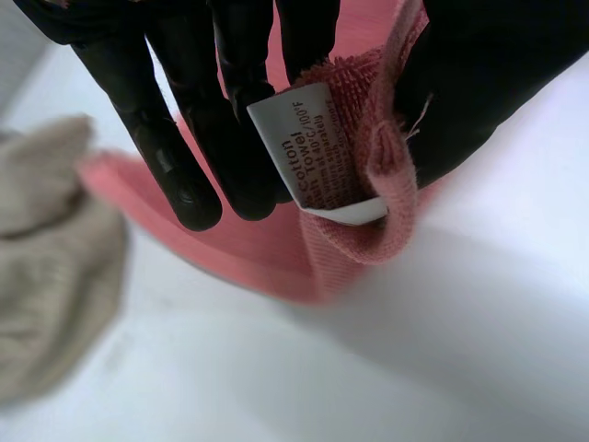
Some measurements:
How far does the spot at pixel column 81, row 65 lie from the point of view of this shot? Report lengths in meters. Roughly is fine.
~0.51 m.

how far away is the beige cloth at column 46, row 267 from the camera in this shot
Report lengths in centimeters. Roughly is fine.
~23 cm.

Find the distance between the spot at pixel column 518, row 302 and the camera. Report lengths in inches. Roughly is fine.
~7 in.

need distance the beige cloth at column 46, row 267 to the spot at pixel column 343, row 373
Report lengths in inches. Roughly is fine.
~8 in.

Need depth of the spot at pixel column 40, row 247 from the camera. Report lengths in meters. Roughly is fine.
~0.24 m.

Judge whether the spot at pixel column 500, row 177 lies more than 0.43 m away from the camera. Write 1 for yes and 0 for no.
0

